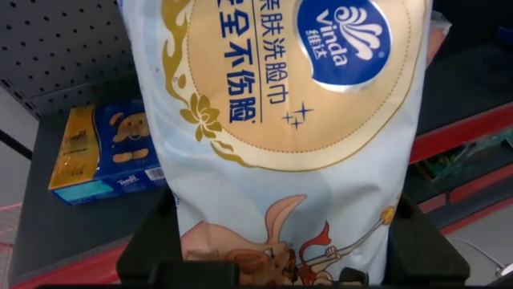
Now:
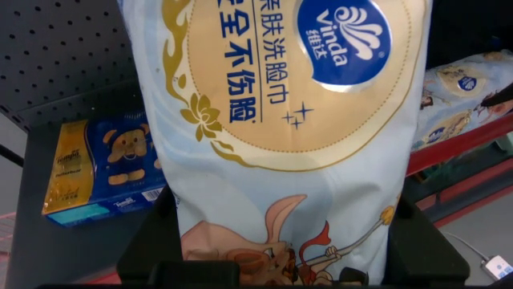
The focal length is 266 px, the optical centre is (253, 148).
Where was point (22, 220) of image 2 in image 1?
[29, 199]
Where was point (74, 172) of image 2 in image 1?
[80, 151]
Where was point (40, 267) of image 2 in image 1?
[45, 242]
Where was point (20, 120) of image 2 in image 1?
[32, 107]
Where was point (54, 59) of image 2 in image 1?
[67, 46]
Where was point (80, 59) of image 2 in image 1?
[91, 47]
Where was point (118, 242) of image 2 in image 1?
[120, 220]
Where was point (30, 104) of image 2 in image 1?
[43, 91]
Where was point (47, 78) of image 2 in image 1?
[60, 65]
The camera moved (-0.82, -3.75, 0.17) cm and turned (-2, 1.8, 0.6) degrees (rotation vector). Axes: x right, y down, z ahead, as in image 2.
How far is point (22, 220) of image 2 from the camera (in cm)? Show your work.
Match in image 1: (29, 199)
Lens distortion: small
Without the rotation = (29, 199) rotated by (2, -1.8, -0.6) degrees = (16, 193)
Shift in y = 193 − 220 = -27 px
Pixels from centre = 193 − 148 = 45 px
Depth = (focal length × move down − pixels from centre × move ahead) ÷ shift = (266 × (-3.75) − 45 × 0.17) ÷ (-27) = (-997.5 − 7.65) ÷ (-27) = -1005.15 ÷ (-27) = 37.2 cm
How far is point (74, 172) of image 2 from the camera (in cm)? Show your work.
Match in image 1: (80, 151)
Lens distortion: small
Without the rotation = (80, 151) rotated by (2, -1.8, -0.6) degrees = (68, 144)
Shift in y = 144 − 172 = -28 px
Pixels from centre = 144 − 148 = -4 px
Depth = (focal length × move down − pixels from centre × move ahead) ÷ shift = (266 × (-3.75) − (-4) × 0.17) ÷ (-28) = (-997.5 − (-0.68)) ÷ (-28) = -996.82 ÷ (-28) = 35.6 cm
